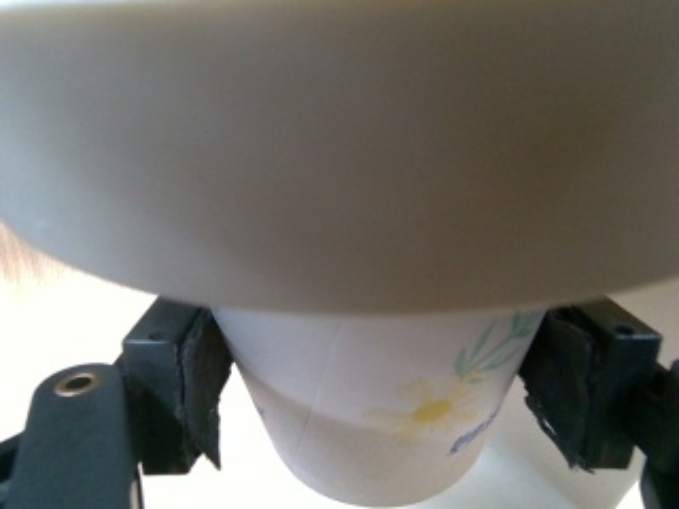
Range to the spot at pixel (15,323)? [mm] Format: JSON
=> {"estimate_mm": 261}
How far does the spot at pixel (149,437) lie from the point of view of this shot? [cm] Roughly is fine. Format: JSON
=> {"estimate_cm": 7}
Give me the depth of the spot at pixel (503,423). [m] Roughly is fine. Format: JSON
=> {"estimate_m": 0.17}
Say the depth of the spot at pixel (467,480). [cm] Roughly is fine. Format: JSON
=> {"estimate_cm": 17}
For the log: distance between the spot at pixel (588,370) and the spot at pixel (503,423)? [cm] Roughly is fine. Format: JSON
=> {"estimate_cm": 11}
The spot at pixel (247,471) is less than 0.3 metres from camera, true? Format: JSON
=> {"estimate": true}
